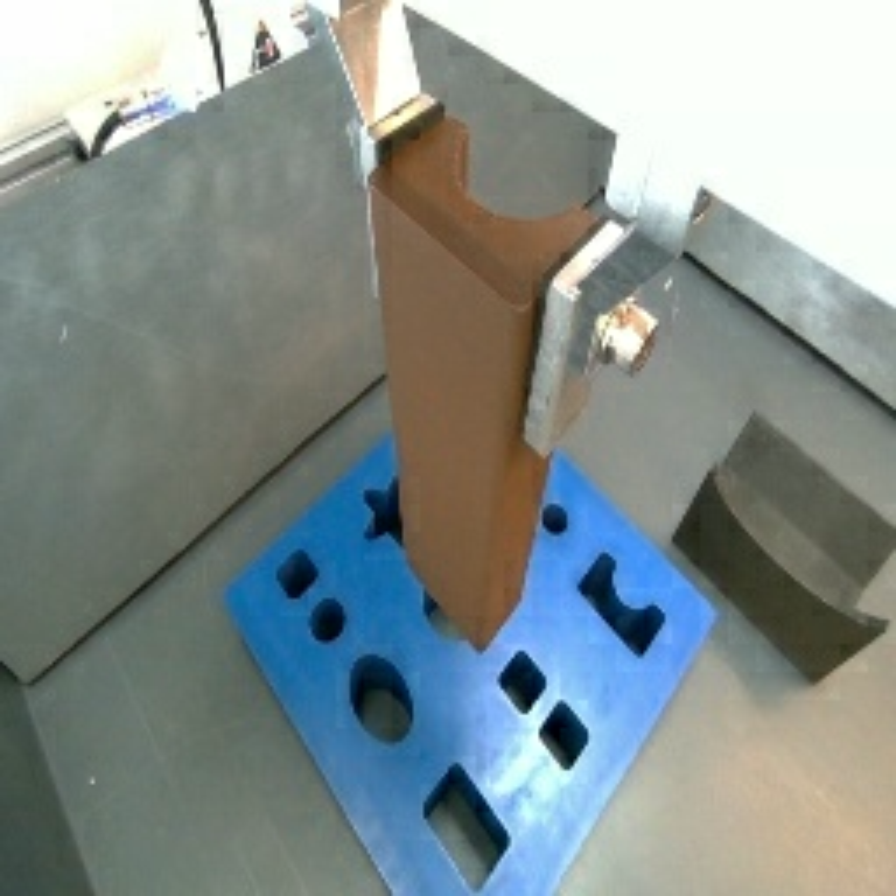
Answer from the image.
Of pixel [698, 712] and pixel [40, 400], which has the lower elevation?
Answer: pixel [698, 712]
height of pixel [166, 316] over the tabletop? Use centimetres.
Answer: 10.3
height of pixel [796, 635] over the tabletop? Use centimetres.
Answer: 2.1
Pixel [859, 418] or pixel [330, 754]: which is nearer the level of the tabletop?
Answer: pixel [859, 418]
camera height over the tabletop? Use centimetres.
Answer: 37.9
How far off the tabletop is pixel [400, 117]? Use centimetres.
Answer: 30.7
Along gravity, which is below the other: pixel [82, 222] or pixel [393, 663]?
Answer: pixel [393, 663]
